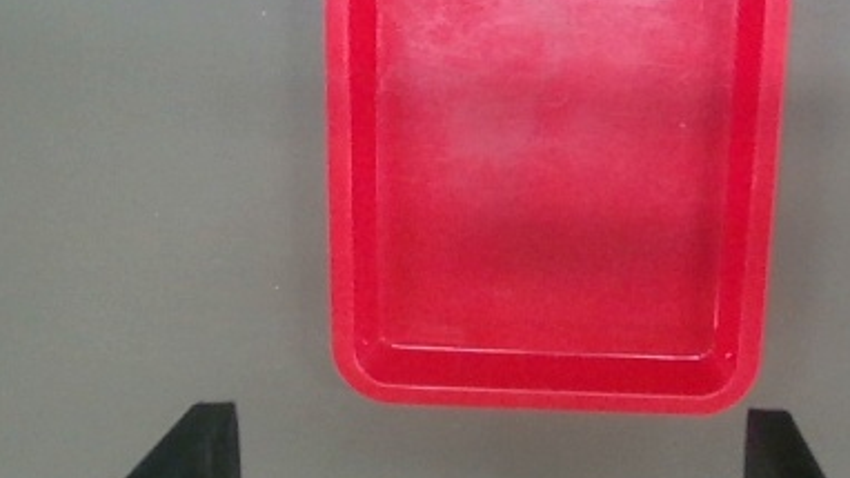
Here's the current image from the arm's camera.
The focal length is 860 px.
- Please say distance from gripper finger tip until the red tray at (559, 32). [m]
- 0.373 m.
